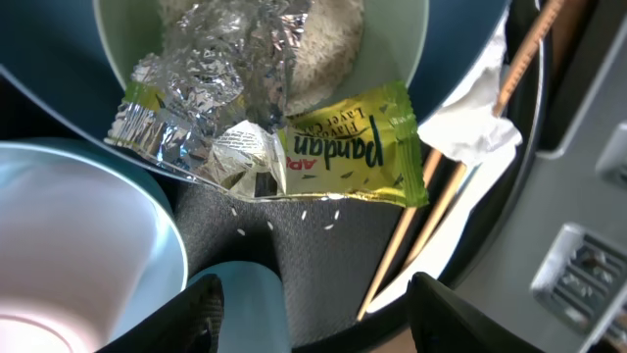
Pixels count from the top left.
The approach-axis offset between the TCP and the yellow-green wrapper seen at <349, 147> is two inches.
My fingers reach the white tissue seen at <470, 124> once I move three inches to the right, one inch up and four inches forward.
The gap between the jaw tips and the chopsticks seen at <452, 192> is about seven inches.
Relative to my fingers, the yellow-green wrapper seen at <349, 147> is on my right.
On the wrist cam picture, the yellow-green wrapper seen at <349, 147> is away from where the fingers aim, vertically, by one inch up.
